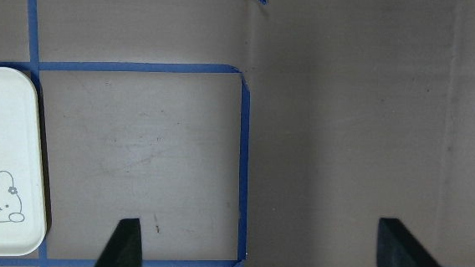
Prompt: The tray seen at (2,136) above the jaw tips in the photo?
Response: yes

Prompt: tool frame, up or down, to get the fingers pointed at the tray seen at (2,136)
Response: down

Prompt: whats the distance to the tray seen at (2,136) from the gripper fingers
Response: about 0.399 m

